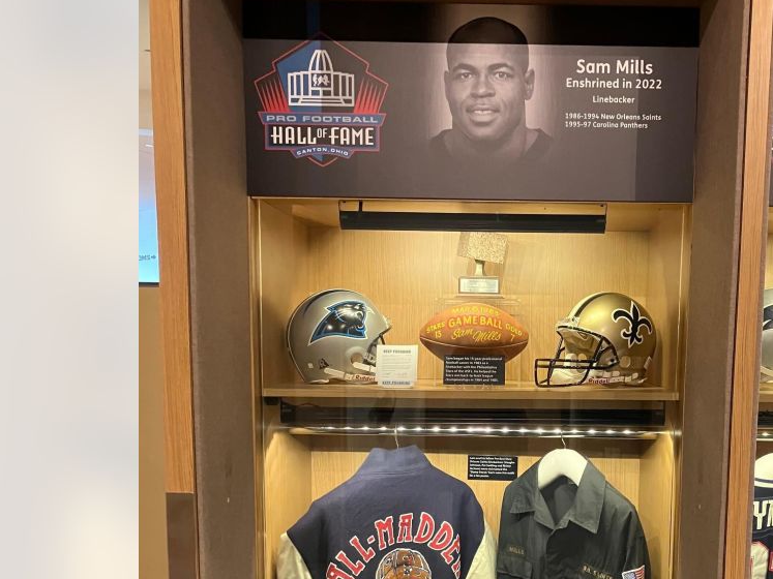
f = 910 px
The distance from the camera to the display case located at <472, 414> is 7.4 ft.
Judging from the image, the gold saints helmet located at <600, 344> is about 1.1 ft long.
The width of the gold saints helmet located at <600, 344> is 0.7 ft.
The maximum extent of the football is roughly 0.9 ft.
